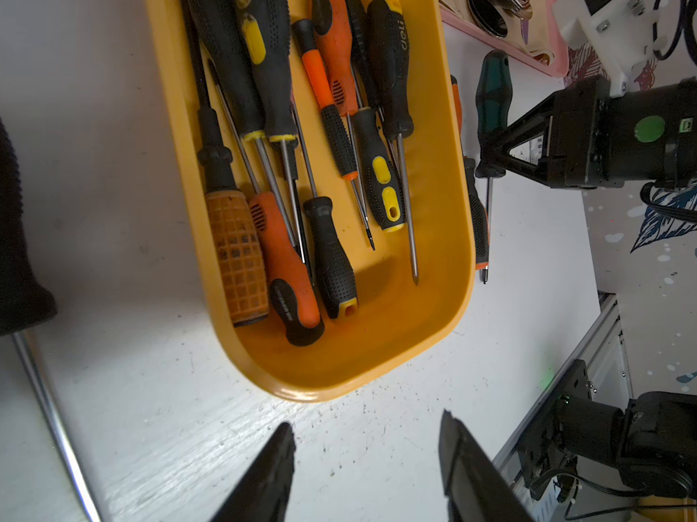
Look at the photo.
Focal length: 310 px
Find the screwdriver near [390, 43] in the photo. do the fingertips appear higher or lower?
lower
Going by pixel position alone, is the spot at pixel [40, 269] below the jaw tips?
no
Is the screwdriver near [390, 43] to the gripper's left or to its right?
right
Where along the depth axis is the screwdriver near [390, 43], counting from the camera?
19.6 centimeters
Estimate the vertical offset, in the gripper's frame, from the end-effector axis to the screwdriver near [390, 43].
11.3 centimeters up
